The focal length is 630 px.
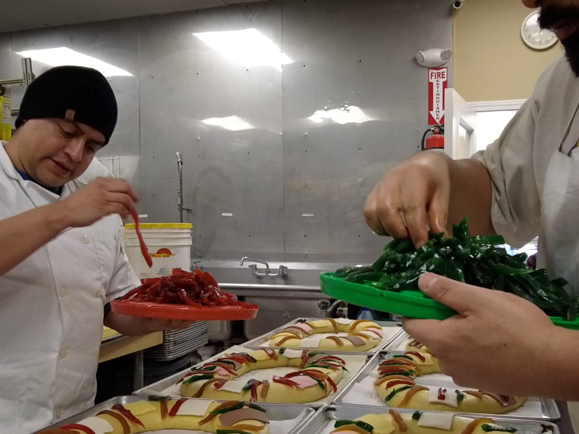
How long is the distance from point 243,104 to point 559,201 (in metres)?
5.16

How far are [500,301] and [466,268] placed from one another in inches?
10.3

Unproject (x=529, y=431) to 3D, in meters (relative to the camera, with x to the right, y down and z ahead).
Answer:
(0.73, 0.65, 1.86)

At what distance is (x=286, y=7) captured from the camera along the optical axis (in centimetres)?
605

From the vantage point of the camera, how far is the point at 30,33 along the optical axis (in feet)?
22.8

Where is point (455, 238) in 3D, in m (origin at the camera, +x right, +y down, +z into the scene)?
(0.33, 0.04, 1.24)

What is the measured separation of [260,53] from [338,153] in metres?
1.25

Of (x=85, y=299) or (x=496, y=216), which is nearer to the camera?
(x=496, y=216)

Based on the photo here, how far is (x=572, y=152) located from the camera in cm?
121

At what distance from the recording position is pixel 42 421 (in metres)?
2.01

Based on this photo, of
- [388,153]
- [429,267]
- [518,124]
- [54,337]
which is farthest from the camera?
[388,153]

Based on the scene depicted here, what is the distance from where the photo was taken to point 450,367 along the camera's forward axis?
37.6 inches

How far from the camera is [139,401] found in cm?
208

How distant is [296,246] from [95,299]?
3793 mm

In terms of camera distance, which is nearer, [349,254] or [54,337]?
[54,337]

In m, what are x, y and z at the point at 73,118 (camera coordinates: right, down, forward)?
(-0.69, -0.32, 2.10)

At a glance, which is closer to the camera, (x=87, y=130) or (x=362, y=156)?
(x=87, y=130)

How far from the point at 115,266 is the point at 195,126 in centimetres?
407

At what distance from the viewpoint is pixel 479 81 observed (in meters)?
5.49

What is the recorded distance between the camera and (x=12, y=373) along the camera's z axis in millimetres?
1979

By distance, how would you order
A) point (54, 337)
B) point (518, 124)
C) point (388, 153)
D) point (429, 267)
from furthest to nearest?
point (388, 153) → point (54, 337) → point (518, 124) → point (429, 267)

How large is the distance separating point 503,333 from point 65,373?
1635 mm

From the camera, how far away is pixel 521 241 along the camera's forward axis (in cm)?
171
